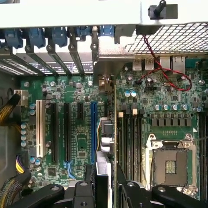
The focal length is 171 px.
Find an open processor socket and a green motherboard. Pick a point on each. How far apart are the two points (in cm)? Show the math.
Open processor socket: at (170, 162), depth: about 25.9 cm
Green motherboard: at (76, 147), depth: about 26.6 cm
Difference in the image plane: about 14.5 cm
Depth difference = 26.6 - 25.9 = 0.7 cm
Straight-line distance = sqrt(difference in the image plane^2 + depth difference^2) = sqrt(14.5^2 + 0.7^2) = 14.5 cm
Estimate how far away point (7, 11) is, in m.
0.12
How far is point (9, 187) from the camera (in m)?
0.19
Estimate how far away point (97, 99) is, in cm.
26.6
